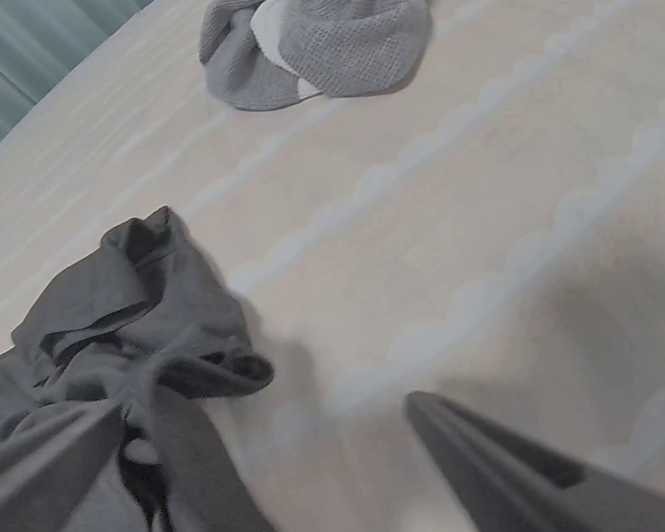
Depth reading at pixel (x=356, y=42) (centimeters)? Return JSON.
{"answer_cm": 18.5}
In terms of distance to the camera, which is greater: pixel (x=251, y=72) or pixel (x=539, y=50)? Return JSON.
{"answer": "pixel (x=251, y=72)"}
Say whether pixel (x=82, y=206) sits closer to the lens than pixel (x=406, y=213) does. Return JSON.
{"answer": false}
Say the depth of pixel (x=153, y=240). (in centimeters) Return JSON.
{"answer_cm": 19.4}
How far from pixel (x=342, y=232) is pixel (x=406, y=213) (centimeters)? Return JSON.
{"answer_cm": 3.2}
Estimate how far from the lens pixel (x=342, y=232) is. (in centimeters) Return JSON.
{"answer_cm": 17.3}
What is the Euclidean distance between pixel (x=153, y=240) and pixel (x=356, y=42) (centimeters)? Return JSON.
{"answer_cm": 17.0}
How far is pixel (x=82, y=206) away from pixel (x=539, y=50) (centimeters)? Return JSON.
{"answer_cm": 39.9}
